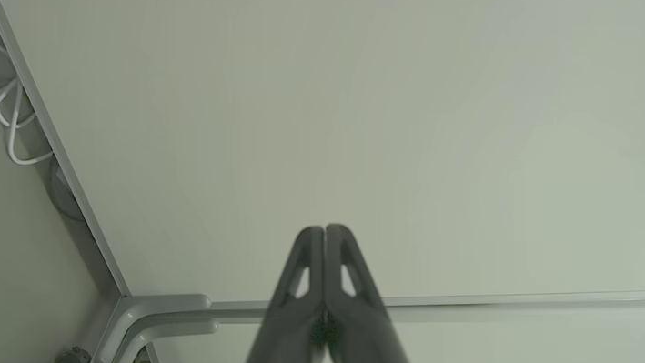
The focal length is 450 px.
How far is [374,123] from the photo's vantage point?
0.698 m

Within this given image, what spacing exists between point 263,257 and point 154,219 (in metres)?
0.213

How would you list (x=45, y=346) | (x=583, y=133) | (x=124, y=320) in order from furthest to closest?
(x=124, y=320), (x=45, y=346), (x=583, y=133)

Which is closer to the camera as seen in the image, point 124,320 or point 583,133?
point 583,133

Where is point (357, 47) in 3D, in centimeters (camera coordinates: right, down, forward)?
(5.2, -18.9, 63.7)

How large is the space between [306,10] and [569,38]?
14.46 inches

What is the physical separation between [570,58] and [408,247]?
16.15 inches

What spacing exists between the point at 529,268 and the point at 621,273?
0.611 ft

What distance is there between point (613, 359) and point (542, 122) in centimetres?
63.7

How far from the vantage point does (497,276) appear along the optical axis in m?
0.855

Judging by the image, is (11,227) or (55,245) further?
(55,245)

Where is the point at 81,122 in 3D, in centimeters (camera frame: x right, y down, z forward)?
(-38.2, -9.4, 71.9)

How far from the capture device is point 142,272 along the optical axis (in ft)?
2.940

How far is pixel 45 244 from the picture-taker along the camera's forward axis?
0.798 meters

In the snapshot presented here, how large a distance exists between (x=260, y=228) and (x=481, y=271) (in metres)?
0.437

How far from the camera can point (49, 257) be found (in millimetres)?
809

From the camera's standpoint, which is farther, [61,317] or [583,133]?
[61,317]

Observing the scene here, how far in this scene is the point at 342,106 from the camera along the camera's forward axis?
68.5 centimetres

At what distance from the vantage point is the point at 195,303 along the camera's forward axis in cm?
92.9

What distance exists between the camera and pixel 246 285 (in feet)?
2.968

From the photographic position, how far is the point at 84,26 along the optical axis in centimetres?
63.8

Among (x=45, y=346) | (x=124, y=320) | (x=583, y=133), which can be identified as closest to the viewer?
(x=583, y=133)

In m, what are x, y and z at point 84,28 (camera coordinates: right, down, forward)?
(-0.333, -0.214, 0.639)
